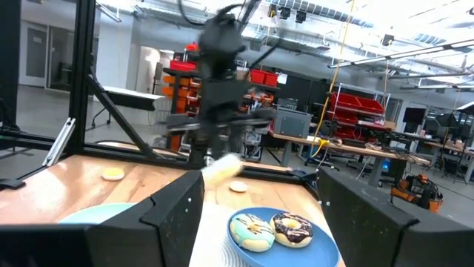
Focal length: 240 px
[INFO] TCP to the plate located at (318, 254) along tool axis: 216mm
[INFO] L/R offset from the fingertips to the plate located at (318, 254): 129mm to the right
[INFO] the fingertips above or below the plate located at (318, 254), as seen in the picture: above
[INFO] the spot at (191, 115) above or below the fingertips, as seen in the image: above
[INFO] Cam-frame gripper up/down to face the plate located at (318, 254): down
